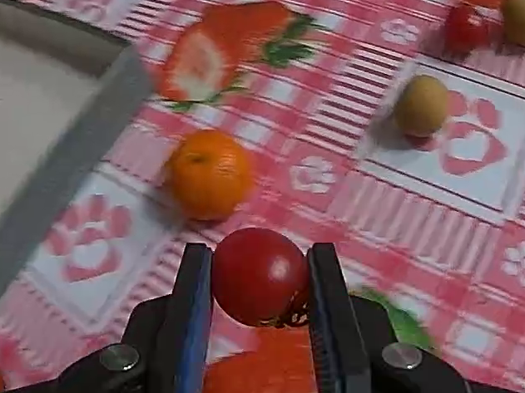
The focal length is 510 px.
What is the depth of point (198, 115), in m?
0.26
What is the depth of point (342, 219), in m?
0.20
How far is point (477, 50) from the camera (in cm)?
23.8
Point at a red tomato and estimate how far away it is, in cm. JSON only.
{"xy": [261, 278], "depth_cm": 11.3}
